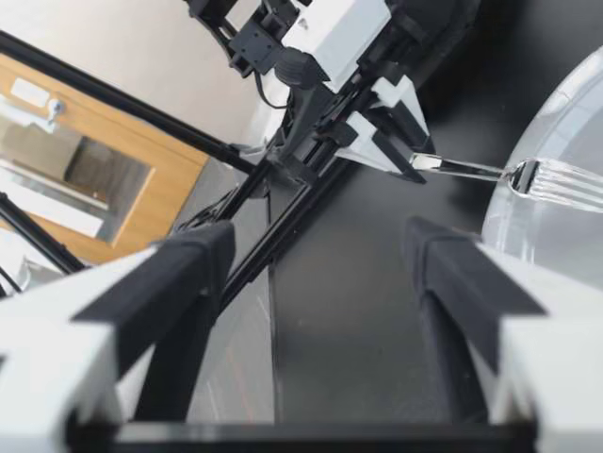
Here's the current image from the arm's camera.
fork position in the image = (x=528, y=176)
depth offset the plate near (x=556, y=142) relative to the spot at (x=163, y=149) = -3646 mm
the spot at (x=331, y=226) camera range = 638 mm
